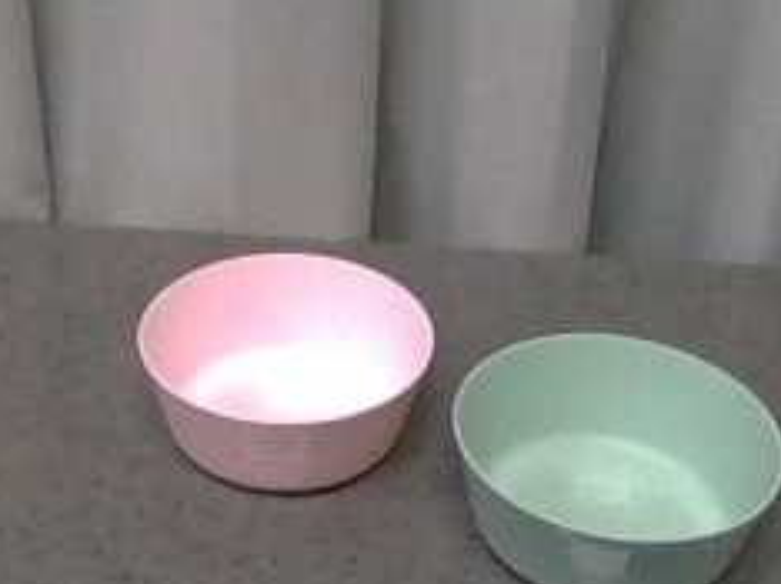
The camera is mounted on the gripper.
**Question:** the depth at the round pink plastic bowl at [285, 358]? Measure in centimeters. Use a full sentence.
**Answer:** The z-distance from the camera to the round pink plastic bowl at [285, 358] is 59.2cm.

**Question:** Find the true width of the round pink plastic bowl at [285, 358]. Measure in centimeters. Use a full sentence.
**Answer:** A gripper closing on the round pink plastic bowl at [285, 358] needs an opening of about 11.2cm.

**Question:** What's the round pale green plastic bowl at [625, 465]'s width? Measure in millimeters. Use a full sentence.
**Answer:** The real-world width of the round pale green plastic bowl at [625, 465] is close to 118mm.

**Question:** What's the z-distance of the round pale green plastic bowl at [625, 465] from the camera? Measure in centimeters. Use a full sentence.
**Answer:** The round pale green plastic bowl at [625, 465] is at a depth of 52.7cm.

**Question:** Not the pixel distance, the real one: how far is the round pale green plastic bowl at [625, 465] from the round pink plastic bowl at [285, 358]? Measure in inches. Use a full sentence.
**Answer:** Taking depth into account, the round pale green plastic bowl at [625, 465] and the round pink plastic bowl at [285, 358] are 6.0in apart.

